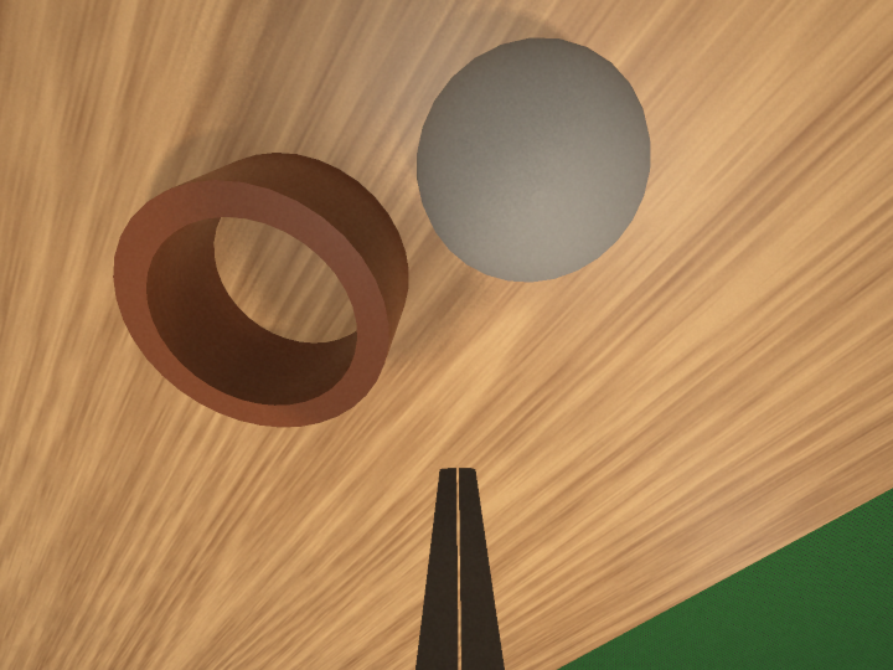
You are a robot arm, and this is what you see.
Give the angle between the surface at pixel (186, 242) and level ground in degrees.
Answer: around 90°
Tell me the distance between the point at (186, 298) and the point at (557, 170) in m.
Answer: around 0.156 m
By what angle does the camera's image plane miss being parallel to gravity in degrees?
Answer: around 59°
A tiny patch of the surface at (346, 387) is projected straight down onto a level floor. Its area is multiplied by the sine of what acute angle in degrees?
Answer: around 89°
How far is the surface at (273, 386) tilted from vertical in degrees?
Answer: around 0°
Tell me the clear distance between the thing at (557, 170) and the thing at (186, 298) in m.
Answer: around 0.024 m
